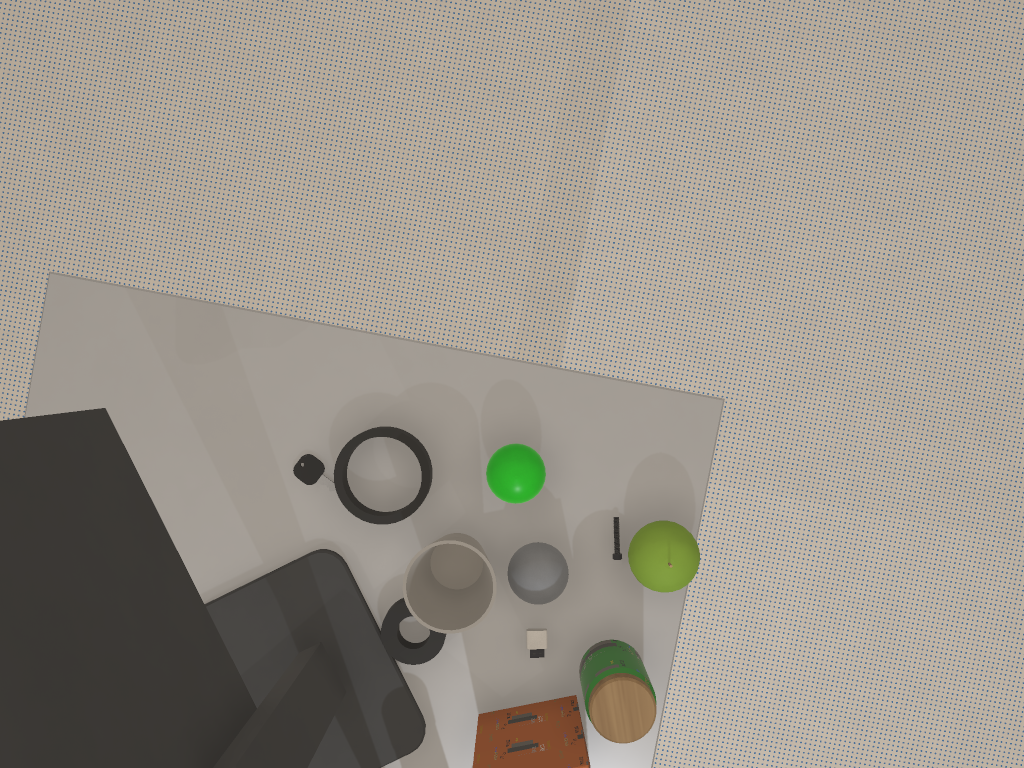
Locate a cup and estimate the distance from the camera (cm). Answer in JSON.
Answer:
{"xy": [450, 584], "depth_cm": 89.2}

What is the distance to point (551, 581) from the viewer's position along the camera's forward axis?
2.755 ft

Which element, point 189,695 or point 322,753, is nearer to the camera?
point 189,695

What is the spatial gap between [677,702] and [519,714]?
38.13 inches

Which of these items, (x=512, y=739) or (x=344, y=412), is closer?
(x=512, y=739)

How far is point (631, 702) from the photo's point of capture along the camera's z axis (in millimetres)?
792

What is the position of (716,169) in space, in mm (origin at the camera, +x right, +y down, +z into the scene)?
(385, -404, 1717)

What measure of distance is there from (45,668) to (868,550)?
5.074 feet

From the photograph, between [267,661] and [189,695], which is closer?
[189,695]

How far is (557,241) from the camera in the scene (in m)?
1.723

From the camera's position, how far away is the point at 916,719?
1.745 meters

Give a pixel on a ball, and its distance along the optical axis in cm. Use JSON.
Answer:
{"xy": [515, 473], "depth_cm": 83.6}

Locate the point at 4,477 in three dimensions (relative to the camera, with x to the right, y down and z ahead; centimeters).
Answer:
(-31.7, 5.8, 57.0)

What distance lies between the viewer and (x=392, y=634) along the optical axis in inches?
34.61

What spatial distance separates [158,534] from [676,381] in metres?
1.169

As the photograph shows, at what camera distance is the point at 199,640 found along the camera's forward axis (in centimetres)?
71.3

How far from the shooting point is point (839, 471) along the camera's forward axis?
173.2 centimetres

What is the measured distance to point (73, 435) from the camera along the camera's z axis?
67.6 cm

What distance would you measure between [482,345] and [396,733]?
937mm
